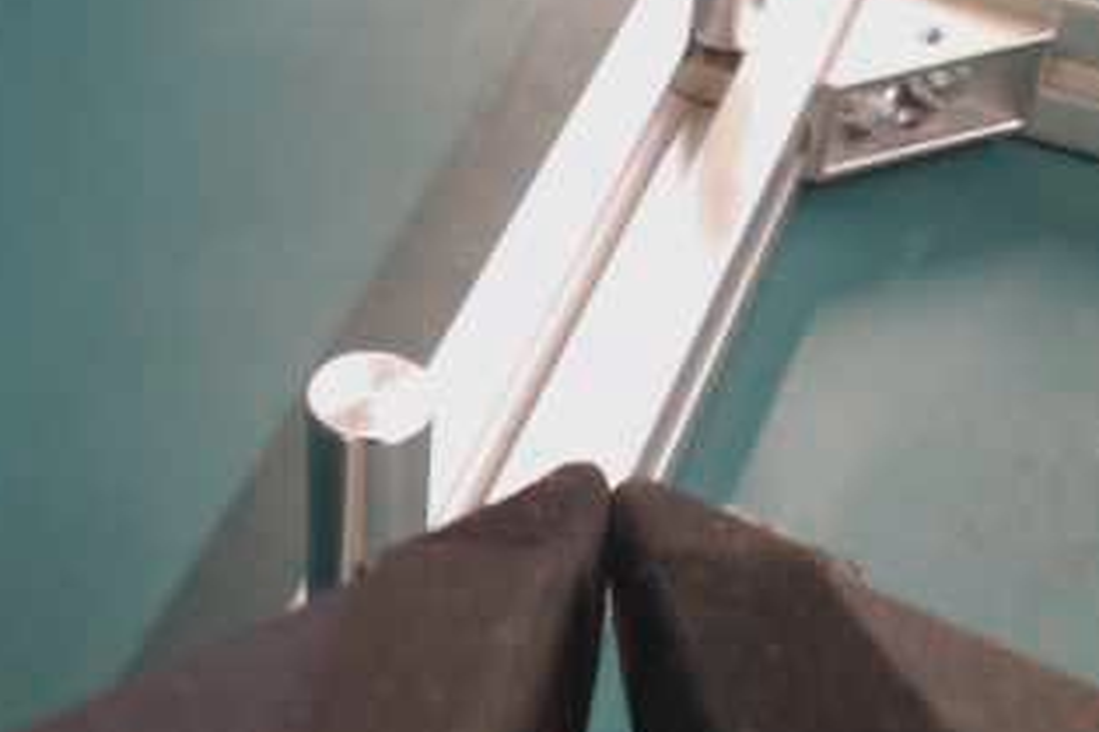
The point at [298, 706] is 6.6 inches above the table.
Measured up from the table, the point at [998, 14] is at 0.8 inches.
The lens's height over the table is 9.1 inches.
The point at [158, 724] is 6.6 inches above the table.
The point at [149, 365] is 0.0 inches above the table.
